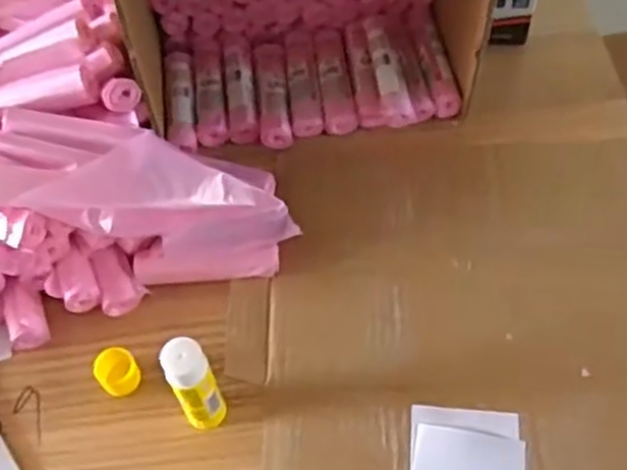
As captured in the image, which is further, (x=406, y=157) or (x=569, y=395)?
(x=406, y=157)

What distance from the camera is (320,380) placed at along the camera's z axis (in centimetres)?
58.1

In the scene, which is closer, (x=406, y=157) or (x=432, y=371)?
(x=432, y=371)

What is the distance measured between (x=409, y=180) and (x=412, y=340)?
160 mm

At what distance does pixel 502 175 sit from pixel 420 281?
130mm

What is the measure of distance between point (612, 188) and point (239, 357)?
1.168ft

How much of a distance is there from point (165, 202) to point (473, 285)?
26.0 centimetres

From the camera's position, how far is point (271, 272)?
2.054ft

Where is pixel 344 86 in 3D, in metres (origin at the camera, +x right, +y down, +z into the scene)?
(0.030, -0.141, 0.713)

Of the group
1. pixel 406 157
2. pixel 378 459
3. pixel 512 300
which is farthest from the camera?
pixel 406 157

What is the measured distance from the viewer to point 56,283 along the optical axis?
60.5 cm

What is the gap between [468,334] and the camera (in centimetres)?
59.3

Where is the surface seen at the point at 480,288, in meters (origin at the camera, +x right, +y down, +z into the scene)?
(0.138, 0.044, 0.615)

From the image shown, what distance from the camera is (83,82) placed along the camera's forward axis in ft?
1.994

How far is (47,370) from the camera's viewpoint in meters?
0.600

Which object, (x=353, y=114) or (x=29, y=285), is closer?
(x=29, y=285)

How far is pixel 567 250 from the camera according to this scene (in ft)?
2.066

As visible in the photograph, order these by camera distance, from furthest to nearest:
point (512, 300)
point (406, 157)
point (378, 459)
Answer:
1. point (406, 157)
2. point (512, 300)
3. point (378, 459)

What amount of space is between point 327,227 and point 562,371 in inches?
9.02

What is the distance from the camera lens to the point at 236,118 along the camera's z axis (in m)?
0.695

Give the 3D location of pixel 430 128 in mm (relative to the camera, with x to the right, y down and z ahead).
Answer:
(110, -100, 704)

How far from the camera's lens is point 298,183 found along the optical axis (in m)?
0.689

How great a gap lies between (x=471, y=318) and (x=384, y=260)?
8.9 centimetres
